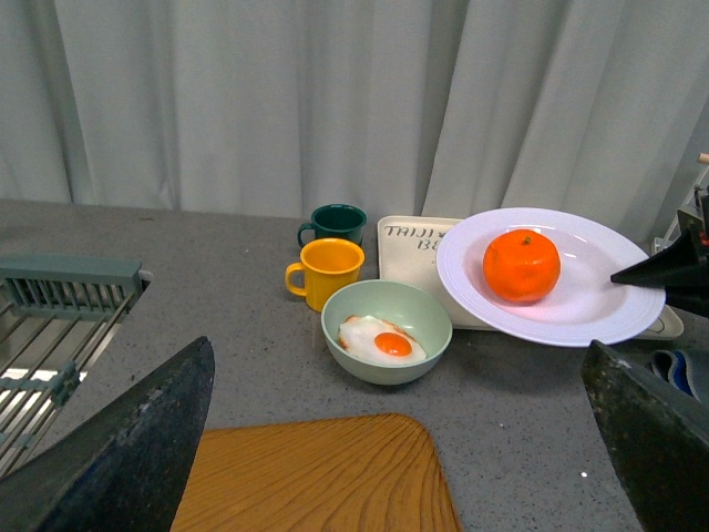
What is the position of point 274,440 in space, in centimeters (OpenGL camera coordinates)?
(-6.8, -14.4, -37.8)

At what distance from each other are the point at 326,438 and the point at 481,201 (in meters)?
0.490

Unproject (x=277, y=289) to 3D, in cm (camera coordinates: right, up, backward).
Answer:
(-10.0, -2.2, -58.0)

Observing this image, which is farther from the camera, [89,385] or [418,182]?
[418,182]

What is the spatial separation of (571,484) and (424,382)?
0.155 meters

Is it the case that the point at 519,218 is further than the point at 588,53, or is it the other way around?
the point at 588,53

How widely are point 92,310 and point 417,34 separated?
578mm

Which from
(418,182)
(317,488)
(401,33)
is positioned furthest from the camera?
(418,182)

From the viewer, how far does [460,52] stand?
0.581 m

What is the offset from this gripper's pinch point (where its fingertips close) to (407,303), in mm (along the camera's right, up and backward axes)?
(50, -16, -402)

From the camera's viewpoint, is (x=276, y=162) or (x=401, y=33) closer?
(x=401, y=33)

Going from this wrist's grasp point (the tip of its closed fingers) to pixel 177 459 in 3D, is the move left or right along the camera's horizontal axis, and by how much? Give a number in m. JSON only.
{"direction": "left", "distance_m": 0.044}

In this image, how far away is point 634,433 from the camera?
8.3cm

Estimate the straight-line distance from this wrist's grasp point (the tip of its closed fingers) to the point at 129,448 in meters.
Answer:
0.057

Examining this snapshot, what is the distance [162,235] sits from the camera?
0.685 m

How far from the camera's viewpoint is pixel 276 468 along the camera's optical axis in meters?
0.356

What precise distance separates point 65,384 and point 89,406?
0.090 metres

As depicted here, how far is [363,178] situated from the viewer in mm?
705

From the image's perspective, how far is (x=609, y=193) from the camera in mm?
696

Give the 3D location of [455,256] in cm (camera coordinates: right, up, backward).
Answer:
(10.4, 1.6, -45.2)

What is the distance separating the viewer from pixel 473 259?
462mm

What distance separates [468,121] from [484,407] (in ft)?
1.329

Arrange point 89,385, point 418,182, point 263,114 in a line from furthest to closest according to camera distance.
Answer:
point 418,182 → point 263,114 → point 89,385

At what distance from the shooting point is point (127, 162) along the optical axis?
705mm

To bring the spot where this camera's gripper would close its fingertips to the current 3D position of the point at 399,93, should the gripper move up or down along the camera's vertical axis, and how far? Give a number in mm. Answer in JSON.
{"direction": "up", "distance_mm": 270}

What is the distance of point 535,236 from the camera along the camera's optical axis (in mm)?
444

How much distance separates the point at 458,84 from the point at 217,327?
0.449m
